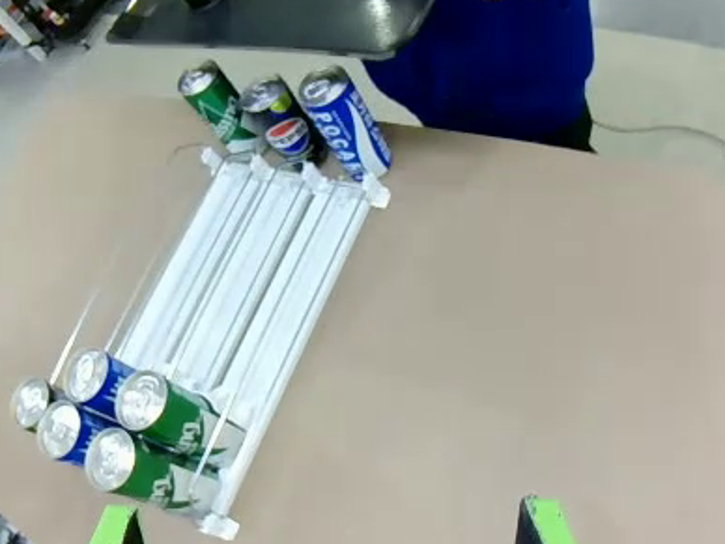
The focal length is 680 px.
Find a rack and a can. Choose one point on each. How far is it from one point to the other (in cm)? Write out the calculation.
Rack: pixel (223, 322), depth: about 70.4 cm
Can: pixel (331, 98), depth: about 61.3 cm
Difference in the image plane: about 23.9 cm
Depth difference = 70.4 - 61.3 = 9.1 cm
Distance = sqrt(difference in the image plane^2 + depth difference^2) = sqrt(23.9^2 + 9.1^2) = 25.6 cm
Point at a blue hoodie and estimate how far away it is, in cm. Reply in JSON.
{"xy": [501, 70], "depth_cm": 79.1}
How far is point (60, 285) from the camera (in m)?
0.846
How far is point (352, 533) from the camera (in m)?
0.565
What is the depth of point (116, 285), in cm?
80.2
